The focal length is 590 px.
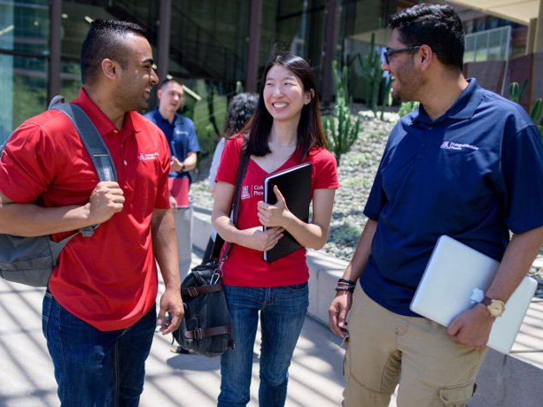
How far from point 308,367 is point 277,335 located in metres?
1.67

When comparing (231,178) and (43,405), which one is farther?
(43,405)

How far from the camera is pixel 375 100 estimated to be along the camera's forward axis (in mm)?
13490

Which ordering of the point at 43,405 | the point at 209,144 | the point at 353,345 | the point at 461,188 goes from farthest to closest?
the point at 209,144
the point at 43,405
the point at 353,345
the point at 461,188

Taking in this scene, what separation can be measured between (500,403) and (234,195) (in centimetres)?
195

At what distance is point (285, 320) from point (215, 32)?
13151mm

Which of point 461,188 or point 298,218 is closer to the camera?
point 461,188

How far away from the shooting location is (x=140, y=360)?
223cm

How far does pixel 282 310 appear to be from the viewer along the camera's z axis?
2.53 m

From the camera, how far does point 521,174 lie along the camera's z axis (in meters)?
1.84

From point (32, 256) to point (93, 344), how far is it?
36cm

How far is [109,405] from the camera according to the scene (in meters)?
2.10

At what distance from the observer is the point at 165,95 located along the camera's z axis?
5.02m

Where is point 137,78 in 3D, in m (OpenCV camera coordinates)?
(-0.47, -0.44, 2.06)

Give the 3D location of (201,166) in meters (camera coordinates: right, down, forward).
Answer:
(-1.62, -0.85, 13.59)

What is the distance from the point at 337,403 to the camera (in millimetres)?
3576

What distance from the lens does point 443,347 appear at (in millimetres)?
1963

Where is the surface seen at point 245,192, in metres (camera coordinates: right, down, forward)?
(-0.11, -0.05, 2.55)

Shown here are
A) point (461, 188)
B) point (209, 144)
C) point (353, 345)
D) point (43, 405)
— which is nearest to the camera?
point (461, 188)

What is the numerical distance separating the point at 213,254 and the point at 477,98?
1.35m

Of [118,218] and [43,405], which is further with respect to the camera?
[43,405]

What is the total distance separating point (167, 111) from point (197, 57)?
31.5ft

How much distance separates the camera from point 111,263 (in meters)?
2.03
